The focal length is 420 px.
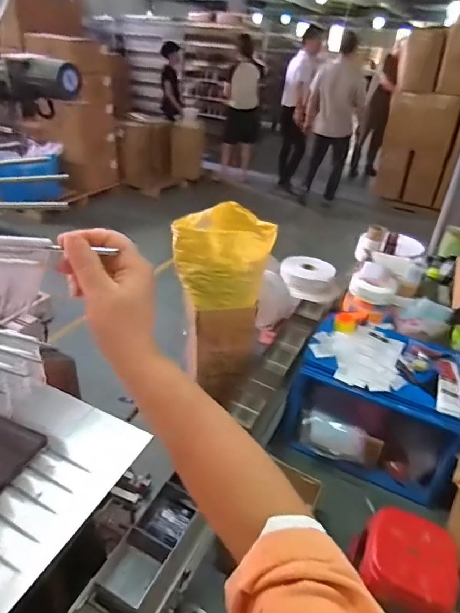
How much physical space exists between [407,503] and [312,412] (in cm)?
46.6

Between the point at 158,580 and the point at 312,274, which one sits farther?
the point at 312,274

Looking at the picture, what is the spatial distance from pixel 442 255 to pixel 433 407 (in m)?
0.976

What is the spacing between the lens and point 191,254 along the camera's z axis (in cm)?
160.7

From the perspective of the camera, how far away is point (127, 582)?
105.1 cm

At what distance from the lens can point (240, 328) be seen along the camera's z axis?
167.8cm

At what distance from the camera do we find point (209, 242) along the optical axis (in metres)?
1.570

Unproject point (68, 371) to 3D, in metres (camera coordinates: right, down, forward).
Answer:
(-0.329, 0.132, 0.854)

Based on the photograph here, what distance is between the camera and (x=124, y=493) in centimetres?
114.1

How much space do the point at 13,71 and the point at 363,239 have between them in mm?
2083

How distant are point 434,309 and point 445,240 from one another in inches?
17.41

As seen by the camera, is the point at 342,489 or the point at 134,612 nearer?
the point at 134,612

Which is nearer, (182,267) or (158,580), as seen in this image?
(158,580)

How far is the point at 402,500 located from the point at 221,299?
1012 millimetres

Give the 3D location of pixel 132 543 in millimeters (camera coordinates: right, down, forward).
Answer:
(-254, 615, 1100)

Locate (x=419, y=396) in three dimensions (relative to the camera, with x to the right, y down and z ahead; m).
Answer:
(0.699, 0.331, 1.533)

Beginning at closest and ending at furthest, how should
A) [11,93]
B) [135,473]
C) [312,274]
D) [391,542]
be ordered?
1. [11,93]
2. [135,473]
3. [391,542]
4. [312,274]

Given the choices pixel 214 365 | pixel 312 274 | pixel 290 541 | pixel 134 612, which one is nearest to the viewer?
pixel 290 541

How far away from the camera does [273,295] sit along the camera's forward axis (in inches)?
94.62

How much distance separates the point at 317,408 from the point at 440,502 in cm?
54.8

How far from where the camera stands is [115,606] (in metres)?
1.010

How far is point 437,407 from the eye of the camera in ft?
4.890

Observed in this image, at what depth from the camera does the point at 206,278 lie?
5.293 ft
